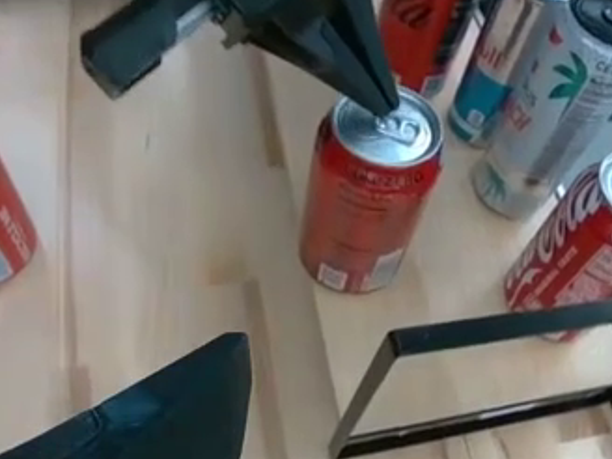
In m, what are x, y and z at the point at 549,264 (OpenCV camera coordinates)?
(0.135, 0.019, 0.321)

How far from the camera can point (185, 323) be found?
0.40 m

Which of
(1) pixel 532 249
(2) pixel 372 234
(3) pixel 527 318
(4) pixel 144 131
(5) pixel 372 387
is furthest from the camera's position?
(4) pixel 144 131

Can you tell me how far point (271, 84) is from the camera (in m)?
0.47

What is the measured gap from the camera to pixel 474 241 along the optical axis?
1.329 feet

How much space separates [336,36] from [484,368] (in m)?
0.21

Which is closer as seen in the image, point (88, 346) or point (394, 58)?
point (88, 346)

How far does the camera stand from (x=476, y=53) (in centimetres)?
40.7

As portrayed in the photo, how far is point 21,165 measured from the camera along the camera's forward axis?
0.46m

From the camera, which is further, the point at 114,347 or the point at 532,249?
the point at 114,347

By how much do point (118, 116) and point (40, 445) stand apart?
454mm

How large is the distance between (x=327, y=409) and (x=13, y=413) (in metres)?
0.18

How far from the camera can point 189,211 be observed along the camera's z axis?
0.45 m

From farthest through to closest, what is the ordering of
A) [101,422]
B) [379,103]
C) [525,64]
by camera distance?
1. [525,64]
2. [379,103]
3. [101,422]

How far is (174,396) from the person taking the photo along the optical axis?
0.265 feet

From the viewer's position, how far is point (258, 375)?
0.39 meters

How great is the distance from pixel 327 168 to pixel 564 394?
0.669 ft

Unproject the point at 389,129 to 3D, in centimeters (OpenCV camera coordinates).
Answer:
(4.0, -4.7, 28.9)

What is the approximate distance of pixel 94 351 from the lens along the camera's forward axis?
0.39m

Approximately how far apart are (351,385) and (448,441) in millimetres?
84

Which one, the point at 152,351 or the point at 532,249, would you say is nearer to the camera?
the point at 532,249

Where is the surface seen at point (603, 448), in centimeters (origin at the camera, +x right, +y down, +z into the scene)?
(19.8, 14.6, 37.4)
